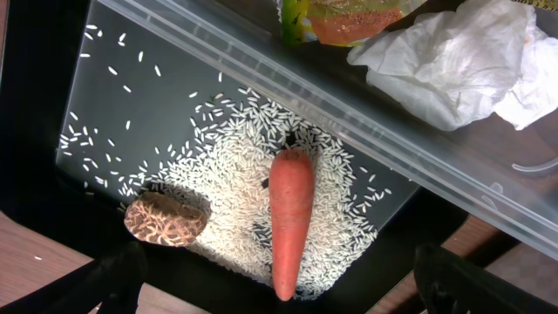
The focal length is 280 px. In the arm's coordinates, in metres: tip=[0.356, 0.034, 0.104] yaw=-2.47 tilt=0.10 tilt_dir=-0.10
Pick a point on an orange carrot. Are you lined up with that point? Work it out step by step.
Orange carrot: pixel (291, 174)
Where the gripper would land: (290, 158)
Error right in the picture ≈ 0.002 m
Error up in the picture ≈ -0.009 m
Picture right, in the arm's axes = (cos(yaw), sin(yaw)) = (cos(-2.47), sin(-2.47)) = (-0.783, -0.622)
Picture up, in the arm's axes = (-sin(yaw), cos(yaw)) = (0.622, -0.783)
Move = error right * picture right + error up * picture up = 0.002 * (-0.783, -0.622) + (-0.009) * (0.622, -0.783) = (-0.007, 0.006) m
Target = tip + move = (0.356, 0.034) + (-0.007, 0.006) = (0.349, 0.040) m
Length of the move = sqrt((-0.007)^2 + 0.006^2) = 0.009 m
Lined up (within 0.02 m)? 0.009 < 0.02, so yes
